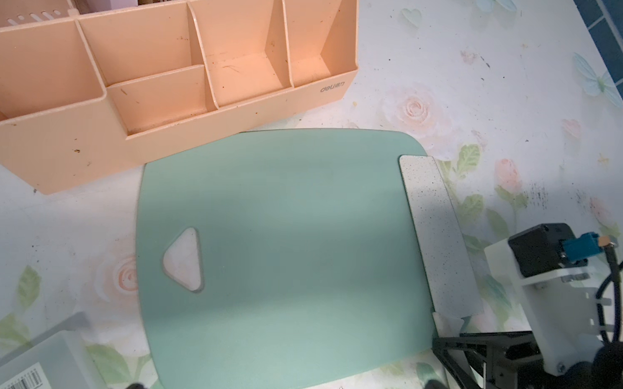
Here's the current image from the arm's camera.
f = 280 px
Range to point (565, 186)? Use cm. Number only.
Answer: 44.0
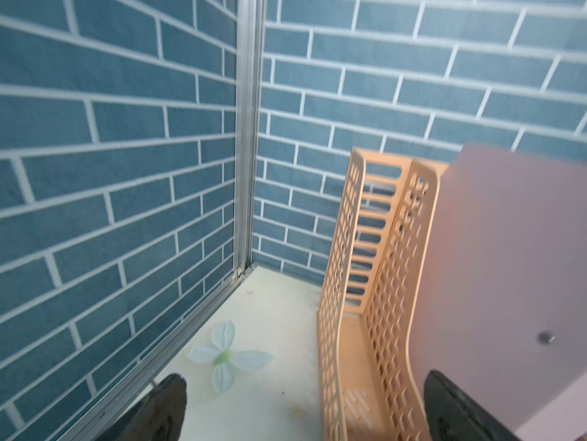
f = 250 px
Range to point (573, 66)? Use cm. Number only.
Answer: 30.3
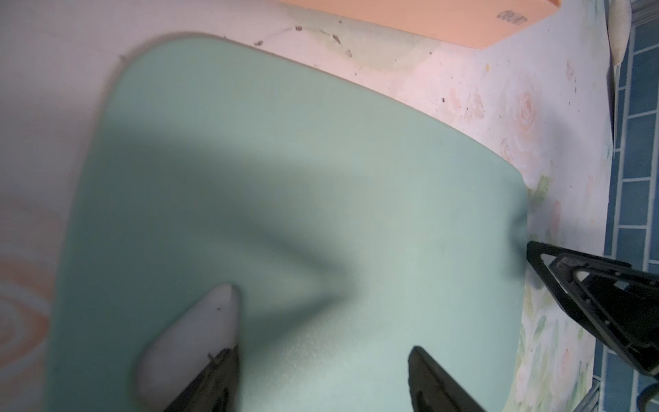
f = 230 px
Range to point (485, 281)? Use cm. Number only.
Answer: 20.2
